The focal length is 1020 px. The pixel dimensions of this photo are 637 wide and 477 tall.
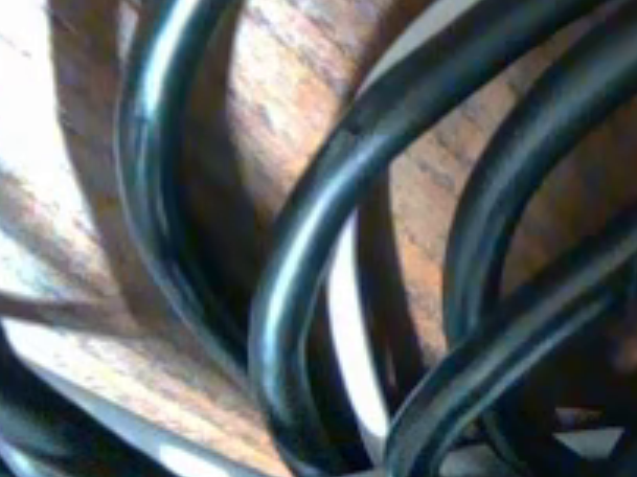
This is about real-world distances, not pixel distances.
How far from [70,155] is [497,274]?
0.034m

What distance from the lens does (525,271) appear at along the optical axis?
0.308ft

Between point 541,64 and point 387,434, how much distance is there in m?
0.040

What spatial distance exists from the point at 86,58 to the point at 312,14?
1.7 cm

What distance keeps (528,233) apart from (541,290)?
0.046ft

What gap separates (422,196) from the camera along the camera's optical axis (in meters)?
0.089

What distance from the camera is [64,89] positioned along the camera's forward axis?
0.270 ft

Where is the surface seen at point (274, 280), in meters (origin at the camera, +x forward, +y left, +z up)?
(0.081, 0.003, -0.003)

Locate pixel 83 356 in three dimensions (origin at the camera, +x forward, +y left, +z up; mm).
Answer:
(101, 21, -11)

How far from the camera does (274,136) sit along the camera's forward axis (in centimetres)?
8.5

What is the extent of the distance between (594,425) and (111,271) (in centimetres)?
5.2

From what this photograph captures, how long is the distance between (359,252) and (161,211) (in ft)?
0.059

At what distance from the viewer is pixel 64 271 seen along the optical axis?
94 mm

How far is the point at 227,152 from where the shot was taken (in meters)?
0.086

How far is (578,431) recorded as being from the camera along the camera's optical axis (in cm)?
10.7

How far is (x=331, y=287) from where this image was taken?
95 mm

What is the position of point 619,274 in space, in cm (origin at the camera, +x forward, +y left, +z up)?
(7.6, -2.3, -0.3)

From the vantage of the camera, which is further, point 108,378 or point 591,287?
point 108,378

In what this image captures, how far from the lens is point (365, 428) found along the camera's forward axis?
0.333ft
